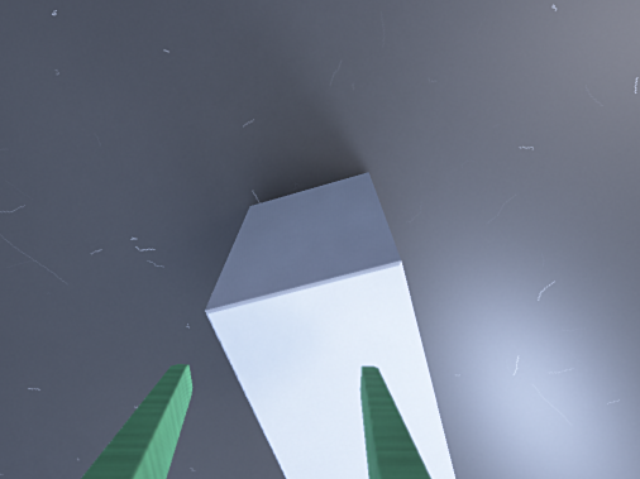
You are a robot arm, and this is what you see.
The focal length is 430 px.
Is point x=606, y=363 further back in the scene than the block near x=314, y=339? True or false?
True.
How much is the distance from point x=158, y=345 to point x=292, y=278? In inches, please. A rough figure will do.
6
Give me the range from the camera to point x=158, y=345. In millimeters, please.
232
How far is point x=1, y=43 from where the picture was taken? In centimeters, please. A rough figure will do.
17
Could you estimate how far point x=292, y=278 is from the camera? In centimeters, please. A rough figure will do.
12
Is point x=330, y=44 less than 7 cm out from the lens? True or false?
False.
